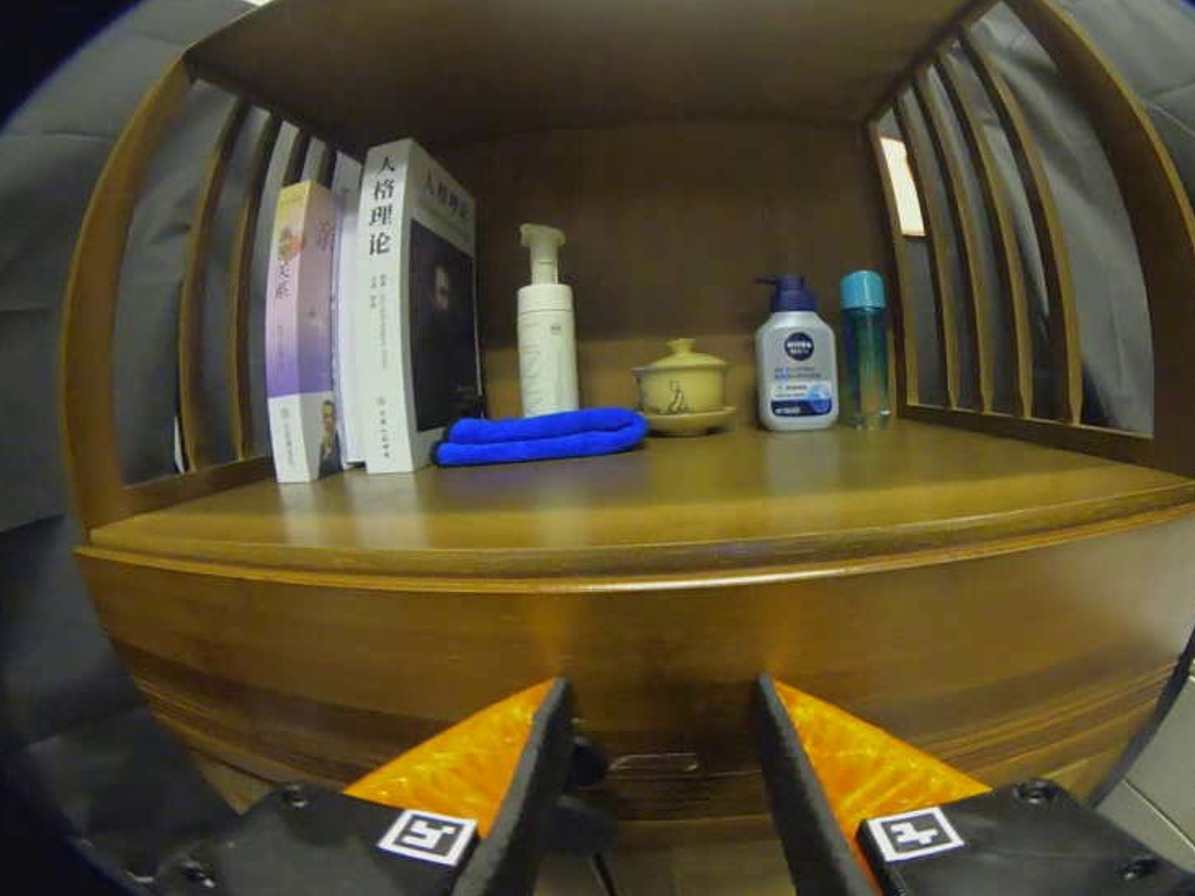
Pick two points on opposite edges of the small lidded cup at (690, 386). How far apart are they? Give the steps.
Real size ≈ 6.7 cm
Edge pixels: (638, 391), (727, 384)
Size in pixels = √((727 - 638)² + (391 - 384)²) = 89 px
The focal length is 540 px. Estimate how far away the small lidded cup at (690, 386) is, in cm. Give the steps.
Distance = focal length · real size / size in pixels = 540 · 6.7 / 89 = 40.7 cm
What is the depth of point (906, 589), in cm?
13.8
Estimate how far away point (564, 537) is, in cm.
16.0
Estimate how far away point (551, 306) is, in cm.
36.4
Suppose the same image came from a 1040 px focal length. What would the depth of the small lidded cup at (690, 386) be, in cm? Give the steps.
Distance = focal length · real size / size in pixels = 1040 · 6.7 / 89 = 78.3 cm
